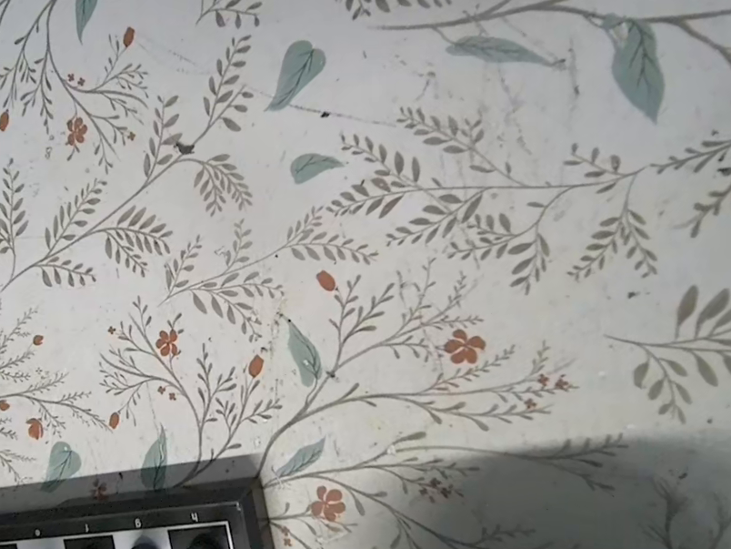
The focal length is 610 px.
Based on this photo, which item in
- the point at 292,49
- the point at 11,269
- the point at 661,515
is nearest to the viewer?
the point at 661,515

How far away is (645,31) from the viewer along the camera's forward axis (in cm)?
26.5

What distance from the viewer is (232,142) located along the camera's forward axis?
0.943ft

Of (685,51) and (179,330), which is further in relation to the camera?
(179,330)

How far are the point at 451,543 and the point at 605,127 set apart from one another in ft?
0.550

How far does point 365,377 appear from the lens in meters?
0.278

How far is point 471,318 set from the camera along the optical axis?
0.894 feet

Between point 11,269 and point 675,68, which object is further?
point 11,269

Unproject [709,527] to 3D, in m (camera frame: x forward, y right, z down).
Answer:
(0.260, 0.124, 0.091)

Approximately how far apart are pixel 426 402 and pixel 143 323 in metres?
0.141

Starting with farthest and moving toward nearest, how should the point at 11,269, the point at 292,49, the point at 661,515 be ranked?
the point at 11,269
the point at 292,49
the point at 661,515

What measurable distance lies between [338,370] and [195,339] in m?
0.072

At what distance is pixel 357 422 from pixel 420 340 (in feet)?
0.145

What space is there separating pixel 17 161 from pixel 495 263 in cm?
24.5

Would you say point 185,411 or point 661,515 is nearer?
point 661,515

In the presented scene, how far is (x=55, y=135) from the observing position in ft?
0.988

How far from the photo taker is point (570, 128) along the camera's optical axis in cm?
26.8

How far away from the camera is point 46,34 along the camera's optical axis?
302 mm

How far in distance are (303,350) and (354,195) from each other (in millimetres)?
68

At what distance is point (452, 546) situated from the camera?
272 millimetres

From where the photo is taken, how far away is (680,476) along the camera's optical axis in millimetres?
262

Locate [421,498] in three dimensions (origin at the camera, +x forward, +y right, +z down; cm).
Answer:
(27.4, 2.2, 9.3)

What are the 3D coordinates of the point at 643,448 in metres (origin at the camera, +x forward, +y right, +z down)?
(0.264, 0.102, 0.065)
